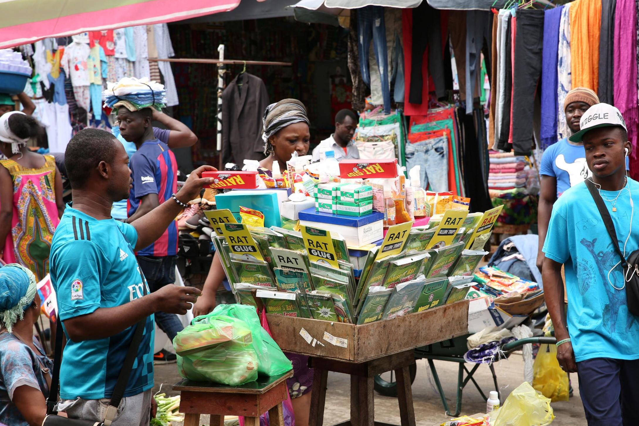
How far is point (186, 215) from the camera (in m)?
7.004
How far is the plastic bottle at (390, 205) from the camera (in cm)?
324.0
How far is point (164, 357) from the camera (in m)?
6.594
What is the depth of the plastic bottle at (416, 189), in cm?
344.7
